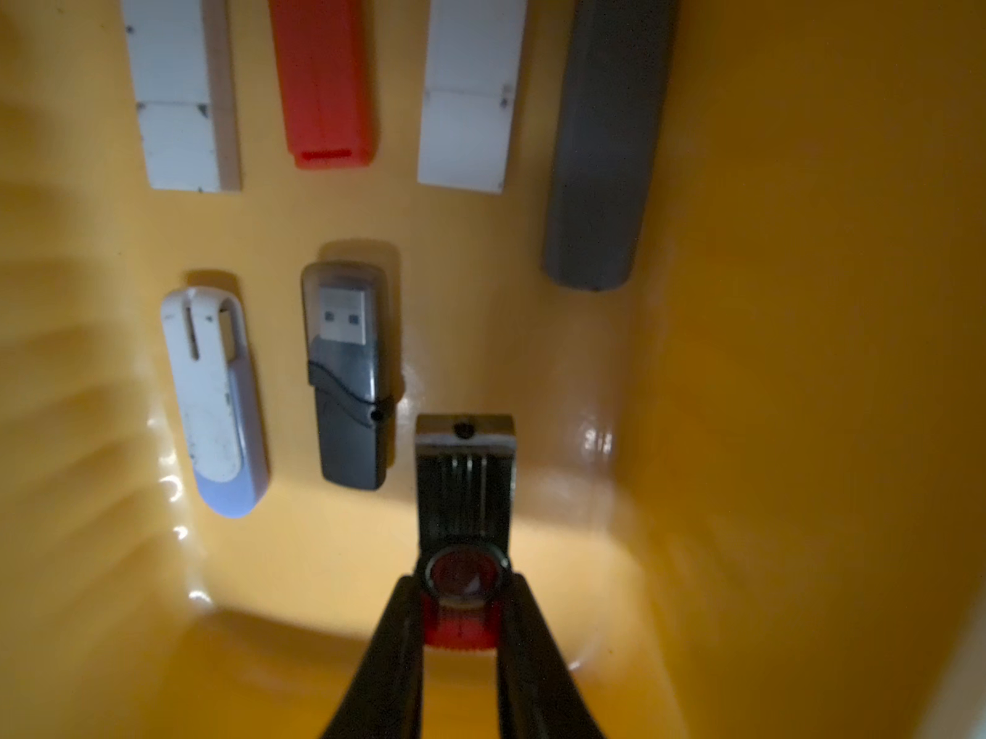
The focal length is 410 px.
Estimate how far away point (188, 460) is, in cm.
11.9
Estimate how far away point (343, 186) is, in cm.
9.2
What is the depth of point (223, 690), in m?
0.13
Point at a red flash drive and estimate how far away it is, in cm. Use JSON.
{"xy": [316, 26], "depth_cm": 8.0}
